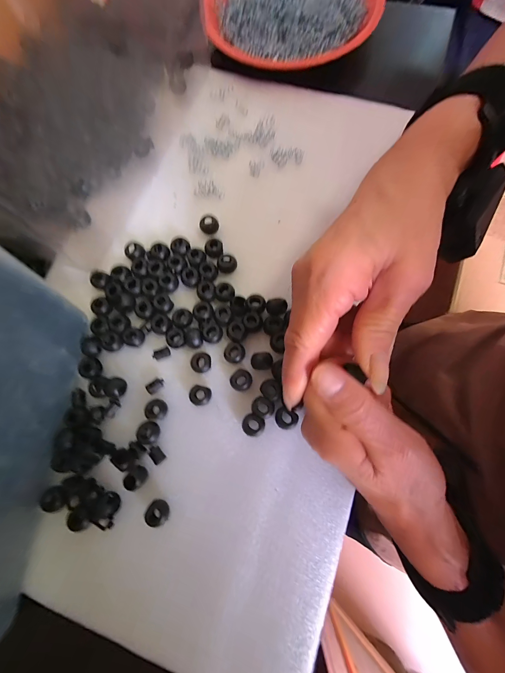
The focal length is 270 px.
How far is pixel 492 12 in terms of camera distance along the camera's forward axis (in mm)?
700

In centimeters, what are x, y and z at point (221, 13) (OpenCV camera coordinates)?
(-4.0, -40.8, 37.2)

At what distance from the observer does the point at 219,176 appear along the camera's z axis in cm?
30.7

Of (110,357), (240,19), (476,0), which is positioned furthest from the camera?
(476,0)

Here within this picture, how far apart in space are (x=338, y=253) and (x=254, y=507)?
204mm

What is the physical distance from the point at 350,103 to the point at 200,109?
0.179m

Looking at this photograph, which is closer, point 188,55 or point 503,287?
point 188,55

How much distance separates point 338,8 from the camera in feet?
1.175

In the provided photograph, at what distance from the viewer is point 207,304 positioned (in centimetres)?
25.3

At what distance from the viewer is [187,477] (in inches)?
8.85

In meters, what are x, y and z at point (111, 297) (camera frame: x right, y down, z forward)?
(-0.135, -0.035, 0.261)

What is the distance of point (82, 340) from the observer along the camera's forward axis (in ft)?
0.816

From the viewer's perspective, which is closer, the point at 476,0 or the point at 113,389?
the point at 113,389

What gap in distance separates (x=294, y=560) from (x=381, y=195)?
0.263 m

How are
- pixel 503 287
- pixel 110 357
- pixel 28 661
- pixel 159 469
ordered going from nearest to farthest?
pixel 159 469 → pixel 110 357 → pixel 28 661 → pixel 503 287

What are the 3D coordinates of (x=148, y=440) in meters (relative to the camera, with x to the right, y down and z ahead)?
(-0.090, 0.091, 0.227)

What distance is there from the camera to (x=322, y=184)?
0.981ft

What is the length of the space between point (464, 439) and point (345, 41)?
47.9cm

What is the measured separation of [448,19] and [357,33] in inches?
6.42

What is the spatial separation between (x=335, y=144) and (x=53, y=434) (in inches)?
15.86

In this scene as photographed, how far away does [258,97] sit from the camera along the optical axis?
1.128ft

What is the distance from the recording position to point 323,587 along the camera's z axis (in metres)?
0.200

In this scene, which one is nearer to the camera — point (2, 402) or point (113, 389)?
point (2, 402)
